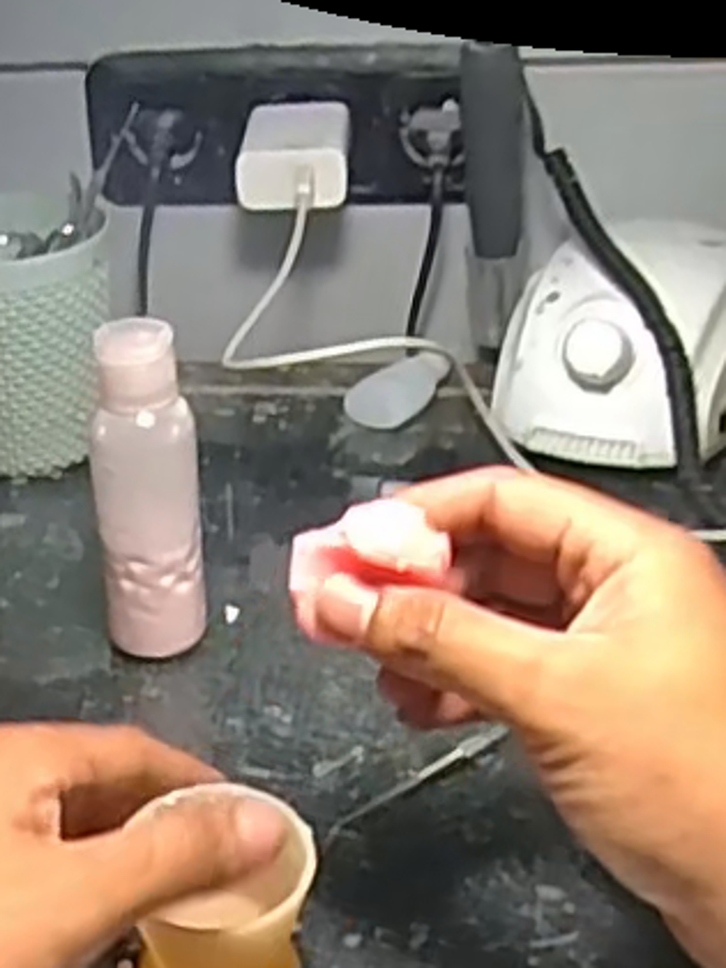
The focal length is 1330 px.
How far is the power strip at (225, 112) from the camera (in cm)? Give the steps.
Endpoints: (84, 95), (460, 95)
Actual size ≈ 19.1 cm
Apparent size = 460 - 84 = 376 px
Distance = focal length · actual size / apparent size = 1330 · 19.1 / 376 = 67.6 cm
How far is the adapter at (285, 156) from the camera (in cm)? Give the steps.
Endpoints: (236, 158), (348, 157)
Actual size ≈ 5.5 cm
Apparent size = √((348 - 236)² + (158 - 157)²) = 112 px
Distance = focal length · actual size / apparent size = 1330 · 5.5 / 112 = 65.3 cm
